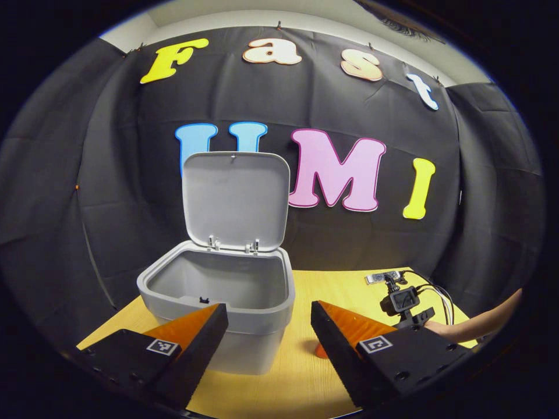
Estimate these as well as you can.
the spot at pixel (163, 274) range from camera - 0.231 m
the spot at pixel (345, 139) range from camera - 0.570 m
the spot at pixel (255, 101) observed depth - 0.513 m
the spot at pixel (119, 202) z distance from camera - 0.571 m
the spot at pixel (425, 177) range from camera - 0.613 m
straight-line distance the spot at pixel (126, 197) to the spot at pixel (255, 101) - 0.662 m
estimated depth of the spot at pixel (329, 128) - 0.556 m
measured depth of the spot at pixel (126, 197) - 0.584 m
